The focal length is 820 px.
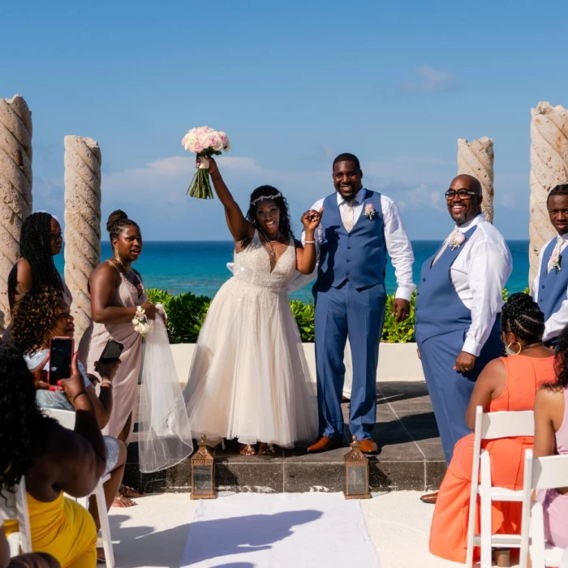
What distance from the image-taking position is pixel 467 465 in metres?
4.32

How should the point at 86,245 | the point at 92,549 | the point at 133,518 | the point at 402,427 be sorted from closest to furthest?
the point at 92,549
the point at 133,518
the point at 402,427
the point at 86,245

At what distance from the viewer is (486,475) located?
3904 millimetres

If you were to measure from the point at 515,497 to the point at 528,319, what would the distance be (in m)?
0.85

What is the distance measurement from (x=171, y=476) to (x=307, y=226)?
1936 mm

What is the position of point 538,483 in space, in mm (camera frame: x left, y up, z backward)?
(-918, -719, -2977)

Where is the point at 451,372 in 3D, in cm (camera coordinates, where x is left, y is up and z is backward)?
(-101, -53, -499)

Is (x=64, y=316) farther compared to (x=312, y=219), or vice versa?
(x=312, y=219)

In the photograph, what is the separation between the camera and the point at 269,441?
5586 millimetres

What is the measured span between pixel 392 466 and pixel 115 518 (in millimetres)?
1852

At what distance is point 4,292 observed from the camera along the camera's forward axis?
7.36 metres

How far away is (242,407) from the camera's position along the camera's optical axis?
5605 millimetres

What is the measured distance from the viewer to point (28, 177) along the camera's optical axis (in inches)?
298

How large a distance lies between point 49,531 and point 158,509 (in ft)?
7.29

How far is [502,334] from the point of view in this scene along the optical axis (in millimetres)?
4164

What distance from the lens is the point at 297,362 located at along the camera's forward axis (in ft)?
19.2

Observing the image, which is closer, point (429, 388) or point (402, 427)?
point (429, 388)

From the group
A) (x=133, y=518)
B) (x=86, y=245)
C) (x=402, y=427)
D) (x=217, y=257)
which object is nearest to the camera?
(x=133, y=518)

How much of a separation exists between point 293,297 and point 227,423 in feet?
128

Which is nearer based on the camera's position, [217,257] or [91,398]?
[91,398]

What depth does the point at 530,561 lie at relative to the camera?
4.29 metres

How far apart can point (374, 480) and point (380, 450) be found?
11.3 inches

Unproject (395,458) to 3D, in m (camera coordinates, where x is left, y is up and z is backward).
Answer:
(-0.76, -1.19, -5.61)
